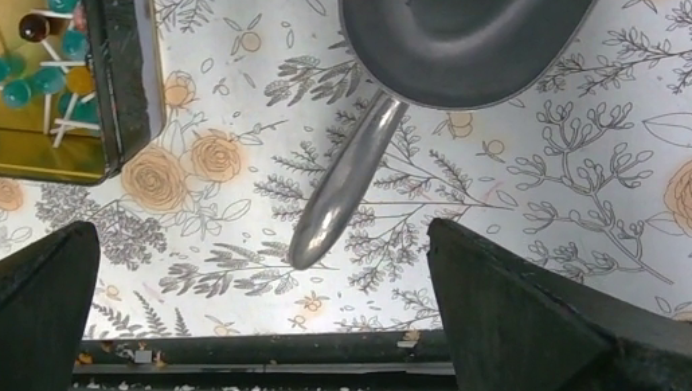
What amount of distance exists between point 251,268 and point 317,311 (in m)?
0.044

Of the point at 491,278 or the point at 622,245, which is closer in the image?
the point at 491,278

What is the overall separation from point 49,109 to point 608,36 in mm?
261

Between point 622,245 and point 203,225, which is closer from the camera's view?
point 622,245

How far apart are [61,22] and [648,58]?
257 millimetres

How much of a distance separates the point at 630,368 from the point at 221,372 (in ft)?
1.101

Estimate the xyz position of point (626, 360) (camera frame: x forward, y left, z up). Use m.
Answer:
(0.073, -0.032, -0.019)

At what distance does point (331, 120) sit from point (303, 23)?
0.154ft

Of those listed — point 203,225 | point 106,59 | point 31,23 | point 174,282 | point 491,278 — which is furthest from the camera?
point 174,282

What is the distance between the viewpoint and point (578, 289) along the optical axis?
0.103m

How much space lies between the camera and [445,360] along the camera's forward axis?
1.097ft

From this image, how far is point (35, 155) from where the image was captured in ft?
0.894

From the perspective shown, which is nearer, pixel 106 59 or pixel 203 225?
pixel 106 59

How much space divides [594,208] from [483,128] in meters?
0.061

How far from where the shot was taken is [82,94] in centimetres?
27.3

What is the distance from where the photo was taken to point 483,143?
10.49 inches

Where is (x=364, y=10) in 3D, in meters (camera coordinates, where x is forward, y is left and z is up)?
(0.216, -0.006, 0.069)

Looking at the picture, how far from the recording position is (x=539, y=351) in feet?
0.310

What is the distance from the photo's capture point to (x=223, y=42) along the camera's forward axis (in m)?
0.263

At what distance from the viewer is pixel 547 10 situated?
22.2 centimetres

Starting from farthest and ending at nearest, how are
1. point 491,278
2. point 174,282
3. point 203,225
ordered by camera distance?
point 174,282
point 203,225
point 491,278

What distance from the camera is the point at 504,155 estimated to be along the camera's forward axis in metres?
0.268

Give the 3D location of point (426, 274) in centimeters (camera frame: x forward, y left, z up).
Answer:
(30.4, -3.9, -3.9)
